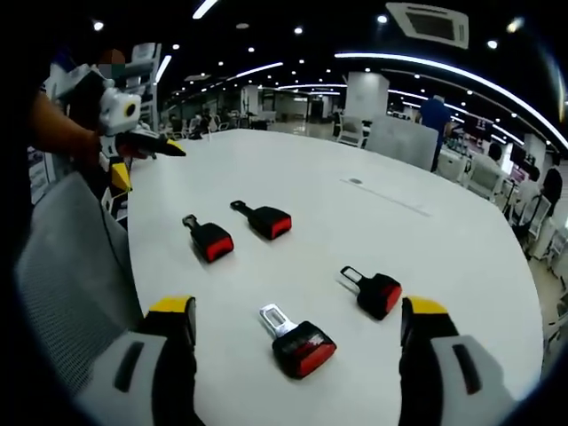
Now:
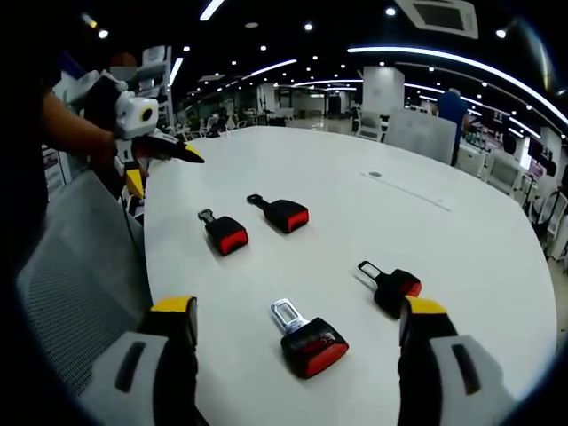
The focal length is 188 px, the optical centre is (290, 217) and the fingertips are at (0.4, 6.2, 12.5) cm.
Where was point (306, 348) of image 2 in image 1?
[297, 350]
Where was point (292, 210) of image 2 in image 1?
[276, 217]
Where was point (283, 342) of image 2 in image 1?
[274, 345]
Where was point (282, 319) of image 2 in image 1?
[271, 323]
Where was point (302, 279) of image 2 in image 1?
[287, 284]
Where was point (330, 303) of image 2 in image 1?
[316, 307]
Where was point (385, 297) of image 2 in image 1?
[368, 300]
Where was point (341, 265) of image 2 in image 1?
[324, 271]
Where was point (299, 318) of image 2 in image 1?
[287, 322]
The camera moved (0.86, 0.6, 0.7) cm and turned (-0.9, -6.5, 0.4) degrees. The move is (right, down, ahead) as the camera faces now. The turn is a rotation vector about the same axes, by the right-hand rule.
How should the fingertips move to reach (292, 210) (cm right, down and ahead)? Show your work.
Same point in image 1: (276, 217)
Lens distortion: small
Without the rotation = (276, 217) rotated by (0.9, 6.5, -0.4) degrees = (297, 214)
Disparity in x = 297 − 292 = 5 px, too small to triangulate
Estimated depth ≈ 29.8 cm
Right of the camera = (x − centre x) × depth / focal length = (292 − 290) × 29.8 / 188 = 0.3 cm
Down from the camera = (y − centre y) × depth / focal length = (210 − 217) × 29.8 / 188 = -1.1 cm
Offset = (right, down, depth) − fingertips = (0.3, -1.1, 29.8) − (0.4, 6.2, 12.5) = (-0.1, -7.3, 17.3) cm
Between the fingers? no
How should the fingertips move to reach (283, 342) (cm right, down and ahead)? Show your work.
Same point in image 1: (274, 345)
Lens distortion: too large to triangulate
Estimated depth ≈ 13.7 cm
Right of the camera ≈ -0.6 cm
Down from the camera ≈ 10.8 cm
Offset = (right, down, depth) − fingertips = (-0.6, 10.8, 13.7) − (0.4, 6.2, 12.5) = (-1.0, 4.6, 1.2) cm
Between the fingers? no
